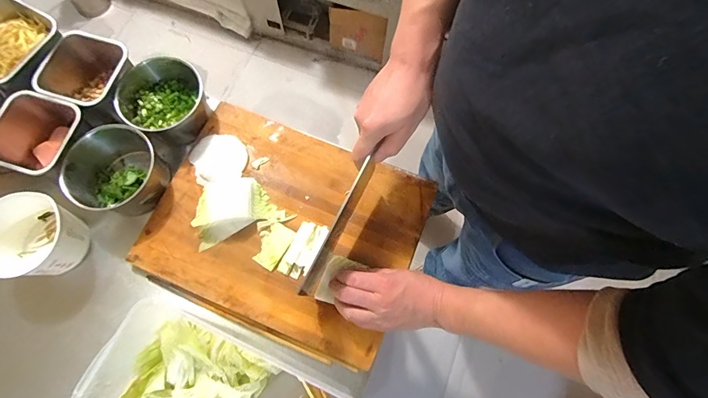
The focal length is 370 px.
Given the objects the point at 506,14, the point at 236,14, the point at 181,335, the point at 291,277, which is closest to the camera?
the point at 506,14

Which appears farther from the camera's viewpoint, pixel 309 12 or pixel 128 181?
pixel 309 12

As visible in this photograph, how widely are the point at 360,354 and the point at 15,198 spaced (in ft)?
1.79

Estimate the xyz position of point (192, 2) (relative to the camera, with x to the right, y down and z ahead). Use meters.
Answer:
(-0.726, -0.883, 1.656)

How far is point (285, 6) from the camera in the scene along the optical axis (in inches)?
60.91

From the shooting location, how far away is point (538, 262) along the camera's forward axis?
1.702ft

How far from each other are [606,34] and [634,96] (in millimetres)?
35

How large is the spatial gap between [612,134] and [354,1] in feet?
4.35

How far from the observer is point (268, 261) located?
1.837 ft

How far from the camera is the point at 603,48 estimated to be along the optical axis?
0.19m

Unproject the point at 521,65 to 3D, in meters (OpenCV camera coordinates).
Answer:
(0.115, -0.092, 0.254)

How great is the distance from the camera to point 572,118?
0.22 meters

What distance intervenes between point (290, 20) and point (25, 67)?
1.21 m

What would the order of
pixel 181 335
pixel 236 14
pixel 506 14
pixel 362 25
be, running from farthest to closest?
1. pixel 236 14
2. pixel 362 25
3. pixel 181 335
4. pixel 506 14

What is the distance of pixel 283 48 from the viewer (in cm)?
168.5

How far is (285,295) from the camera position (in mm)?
548

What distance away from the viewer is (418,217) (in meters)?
0.59

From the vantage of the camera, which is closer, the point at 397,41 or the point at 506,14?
the point at 506,14

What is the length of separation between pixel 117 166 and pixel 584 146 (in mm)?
668

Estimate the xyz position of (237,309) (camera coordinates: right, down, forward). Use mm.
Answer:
(-172, 163, 544)

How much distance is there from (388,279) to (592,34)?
0.37m

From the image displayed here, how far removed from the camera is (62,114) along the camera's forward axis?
0.62m

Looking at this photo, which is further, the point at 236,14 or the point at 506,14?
the point at 236,14
